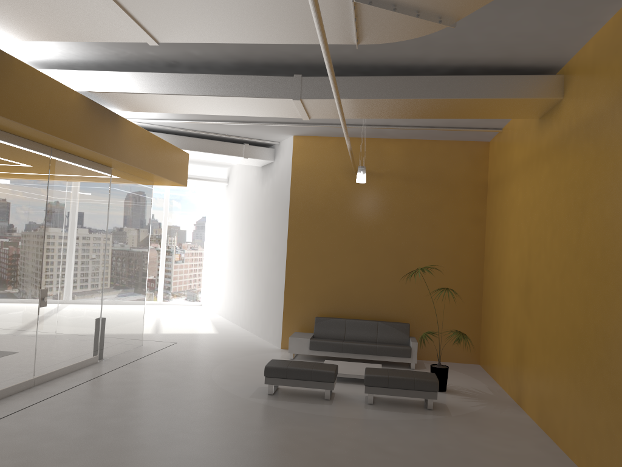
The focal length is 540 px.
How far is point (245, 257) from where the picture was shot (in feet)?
46.5

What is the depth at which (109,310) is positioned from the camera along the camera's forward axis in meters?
9.32

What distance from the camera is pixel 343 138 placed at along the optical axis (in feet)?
37.1

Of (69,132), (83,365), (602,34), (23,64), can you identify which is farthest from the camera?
(83,365)

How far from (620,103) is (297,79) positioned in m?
3.72

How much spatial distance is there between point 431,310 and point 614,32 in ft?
22.1

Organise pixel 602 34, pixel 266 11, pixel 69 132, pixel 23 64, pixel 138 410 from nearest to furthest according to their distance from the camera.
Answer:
pixel 266 11, pixel 602 34, pixel 23 64, pixel 138 410, pixel 69 132

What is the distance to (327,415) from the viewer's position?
682 centimetres

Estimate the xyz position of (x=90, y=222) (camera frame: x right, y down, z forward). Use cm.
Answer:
(-352, -17, 860)

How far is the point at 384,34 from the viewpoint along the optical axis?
503 cm

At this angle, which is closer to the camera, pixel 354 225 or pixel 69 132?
pixel 69 132

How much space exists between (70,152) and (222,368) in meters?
4.20

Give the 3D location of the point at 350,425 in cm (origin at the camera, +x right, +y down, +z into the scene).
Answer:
(48, 230, 643)

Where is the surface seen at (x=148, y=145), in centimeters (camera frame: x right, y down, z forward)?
(-284, -153, 940)

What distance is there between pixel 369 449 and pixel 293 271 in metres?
5.89

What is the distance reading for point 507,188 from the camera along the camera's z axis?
30.2 ft

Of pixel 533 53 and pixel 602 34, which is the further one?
pixel 533 53

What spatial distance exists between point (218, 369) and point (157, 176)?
3.68 meters

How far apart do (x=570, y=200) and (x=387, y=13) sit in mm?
3166

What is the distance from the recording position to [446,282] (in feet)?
35.8

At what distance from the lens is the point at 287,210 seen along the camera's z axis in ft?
37.7

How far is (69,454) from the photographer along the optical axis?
5.09m

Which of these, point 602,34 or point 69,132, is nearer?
point 602,34
